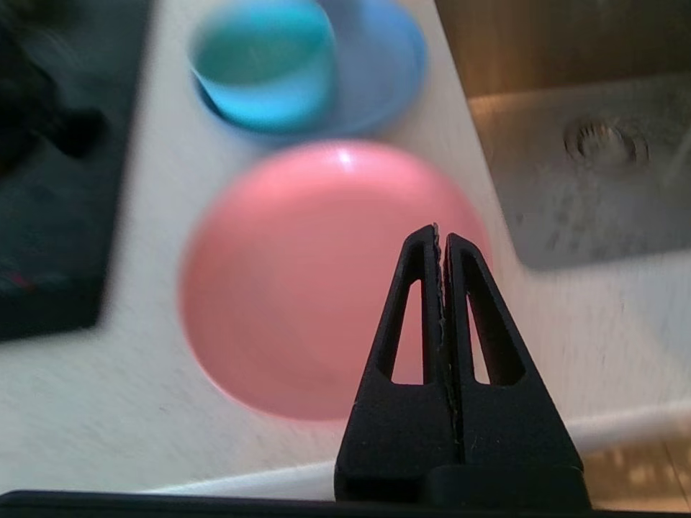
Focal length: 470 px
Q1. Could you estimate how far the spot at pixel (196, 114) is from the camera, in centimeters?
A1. Estimated at 42.0cm.

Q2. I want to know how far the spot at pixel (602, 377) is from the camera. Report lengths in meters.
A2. Around 0.281m.

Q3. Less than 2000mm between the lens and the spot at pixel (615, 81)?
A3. yes

